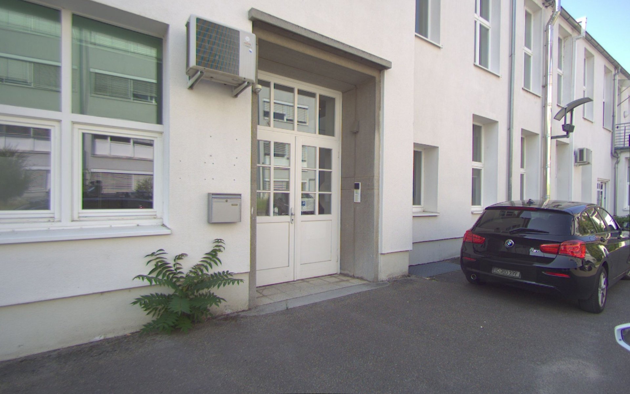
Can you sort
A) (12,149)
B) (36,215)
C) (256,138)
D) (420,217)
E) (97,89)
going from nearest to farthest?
(36,215)
(97,89)
(256,138)
(420,217)
(12,149)

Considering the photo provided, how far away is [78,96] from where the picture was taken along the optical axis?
3184mm

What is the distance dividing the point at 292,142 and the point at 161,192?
2.37m

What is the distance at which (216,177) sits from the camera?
3717 mm

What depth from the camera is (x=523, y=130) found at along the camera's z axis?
10.4 metres

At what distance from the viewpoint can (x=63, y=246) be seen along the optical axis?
9.54 feet

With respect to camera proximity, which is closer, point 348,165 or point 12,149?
point 348,165

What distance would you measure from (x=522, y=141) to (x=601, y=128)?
7662 mm

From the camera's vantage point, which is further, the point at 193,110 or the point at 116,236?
the point at 193,110

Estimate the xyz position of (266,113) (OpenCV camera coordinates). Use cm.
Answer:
(-80, -130, 511)

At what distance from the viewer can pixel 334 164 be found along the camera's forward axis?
590 centimetres

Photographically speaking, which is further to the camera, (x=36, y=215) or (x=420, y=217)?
(x=420, y=217)

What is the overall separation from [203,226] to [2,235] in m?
1.69

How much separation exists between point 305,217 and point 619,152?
58.7ft

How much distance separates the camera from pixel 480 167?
30.3ft

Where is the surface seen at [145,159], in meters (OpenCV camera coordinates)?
(-1.93, -0.43, 3.61)

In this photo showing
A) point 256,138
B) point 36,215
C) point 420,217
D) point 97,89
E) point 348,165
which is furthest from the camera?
point 420,217

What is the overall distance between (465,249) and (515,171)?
611cm

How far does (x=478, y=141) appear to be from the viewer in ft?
30.4

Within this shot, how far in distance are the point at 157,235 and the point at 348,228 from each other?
3.28 m

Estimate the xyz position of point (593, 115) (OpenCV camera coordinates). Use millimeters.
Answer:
(12174, -3549, 14259)

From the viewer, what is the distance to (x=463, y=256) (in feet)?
16.5

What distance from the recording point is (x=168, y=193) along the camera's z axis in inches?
135
